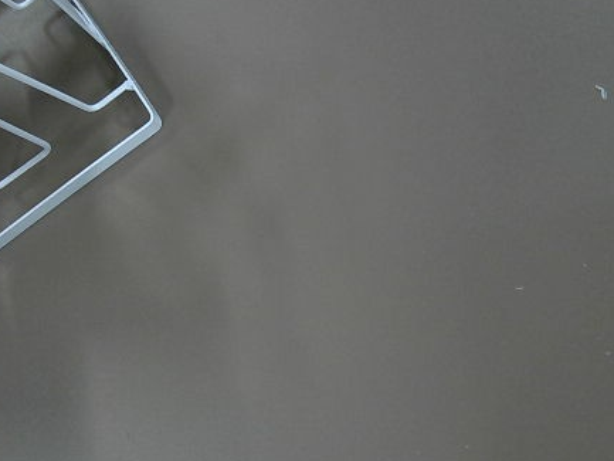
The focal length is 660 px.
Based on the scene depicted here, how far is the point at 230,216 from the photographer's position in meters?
0.350

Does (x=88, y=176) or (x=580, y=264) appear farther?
(x=88, y=176)

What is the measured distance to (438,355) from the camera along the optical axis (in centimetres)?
33.3

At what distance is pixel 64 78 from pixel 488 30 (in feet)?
0.762

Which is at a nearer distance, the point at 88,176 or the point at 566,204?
the point at 566,204

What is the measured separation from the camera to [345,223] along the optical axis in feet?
1.128

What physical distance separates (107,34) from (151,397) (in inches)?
8.03

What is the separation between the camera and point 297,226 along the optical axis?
13.63 inches

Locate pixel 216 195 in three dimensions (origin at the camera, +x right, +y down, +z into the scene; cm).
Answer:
(-4.9, -1.9, 35.2)

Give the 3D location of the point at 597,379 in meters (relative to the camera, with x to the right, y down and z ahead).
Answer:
(0.137, 0.070, 0.325)

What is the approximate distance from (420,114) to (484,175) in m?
0.045

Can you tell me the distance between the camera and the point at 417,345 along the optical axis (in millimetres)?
335

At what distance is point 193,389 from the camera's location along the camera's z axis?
0.344 metres

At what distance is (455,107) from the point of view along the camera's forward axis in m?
0.343

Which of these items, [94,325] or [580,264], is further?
[94,325]

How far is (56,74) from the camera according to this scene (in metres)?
0.367

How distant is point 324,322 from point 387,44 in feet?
0.489

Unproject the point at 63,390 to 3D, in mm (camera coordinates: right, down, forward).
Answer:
(-132, 87, 350)

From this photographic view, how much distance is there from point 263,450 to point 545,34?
25.4 cm

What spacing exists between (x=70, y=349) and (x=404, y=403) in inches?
7.06

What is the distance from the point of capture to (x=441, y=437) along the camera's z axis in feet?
1.081
